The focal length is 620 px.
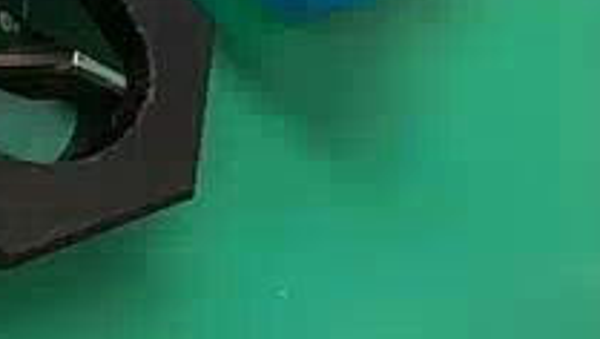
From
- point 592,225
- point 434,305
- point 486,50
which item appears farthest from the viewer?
point 592,225

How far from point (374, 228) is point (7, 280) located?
0.488 feet

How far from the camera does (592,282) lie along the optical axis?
400 millimetres

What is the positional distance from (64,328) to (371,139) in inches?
5.91

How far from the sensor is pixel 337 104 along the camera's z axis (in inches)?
10.76

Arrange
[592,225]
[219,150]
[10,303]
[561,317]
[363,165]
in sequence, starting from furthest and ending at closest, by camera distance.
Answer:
[592,225]
[561,317]
[363,165]
[219,150]
[10,303]

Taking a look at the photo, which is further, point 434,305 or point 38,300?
point 434,305

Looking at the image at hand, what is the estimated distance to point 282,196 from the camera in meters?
0.251

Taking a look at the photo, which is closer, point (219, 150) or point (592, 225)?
point (219, 150)

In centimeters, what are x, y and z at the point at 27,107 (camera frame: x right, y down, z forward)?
(-7.8, -1.7, 19.6)

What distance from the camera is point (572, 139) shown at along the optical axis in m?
0.397

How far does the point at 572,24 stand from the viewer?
0.408 m

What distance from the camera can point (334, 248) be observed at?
26.4 cm

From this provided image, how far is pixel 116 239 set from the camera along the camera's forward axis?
0.686 feet

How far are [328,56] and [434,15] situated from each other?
0.262 feet

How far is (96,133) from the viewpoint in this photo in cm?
19.2

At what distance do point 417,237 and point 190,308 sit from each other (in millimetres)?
123

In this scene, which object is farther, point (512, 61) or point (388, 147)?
point (512, 61)

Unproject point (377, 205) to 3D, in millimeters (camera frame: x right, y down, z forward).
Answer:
(36, 16, 283)

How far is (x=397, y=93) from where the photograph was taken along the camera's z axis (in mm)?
298

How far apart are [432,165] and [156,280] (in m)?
0.152

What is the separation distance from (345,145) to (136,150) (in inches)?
4.51

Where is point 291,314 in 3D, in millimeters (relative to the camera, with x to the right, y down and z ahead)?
(-3, 58, 247)
